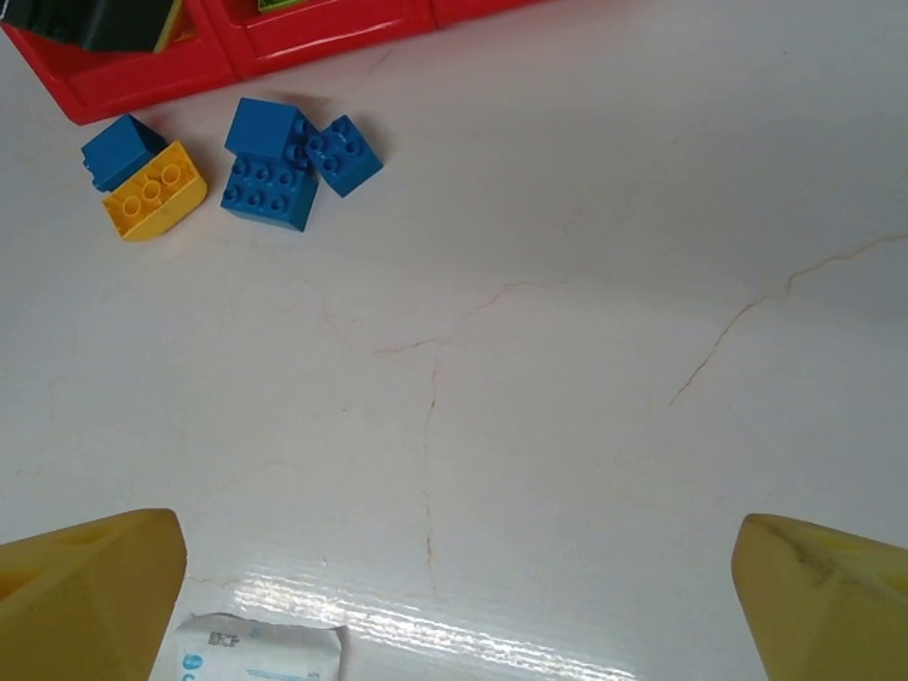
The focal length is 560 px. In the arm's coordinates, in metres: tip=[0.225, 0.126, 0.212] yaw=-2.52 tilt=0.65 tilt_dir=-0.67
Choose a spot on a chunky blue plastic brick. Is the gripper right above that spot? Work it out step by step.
Chunky blue plastic brick: at (128, 142)
Going straight down, the gripper lands at: (536, 466)
Gap right in the picture ~ -0.240 m
Gap up in the picture ~ 0.188 m
Picture right, in the arm's axes = (cos(yaw), sin(yaw)) = (cos(-2.52), sin(-2.52)) = (-0.813, -0.582)
Picture up, in the arm's axes = (-sin(yaw), cos(yaw)) = (0.582, -0.813)
Move = gap right * picture right + gap up * picture up = -0.240 * (-0.813, -0.582) + 0.188 * (0.582, -0.813) = (0.305, -0.013) m
Goal = tip + move = (0.225, 0.126) + (0.305, -0.013) = (0.530, 0.113) m
Length of the move = sqrt(0.305**2 + (-0.013)**2) = 0.305 m
Lined up (within 0.02 m)? 0.305 >= 0.02, so no
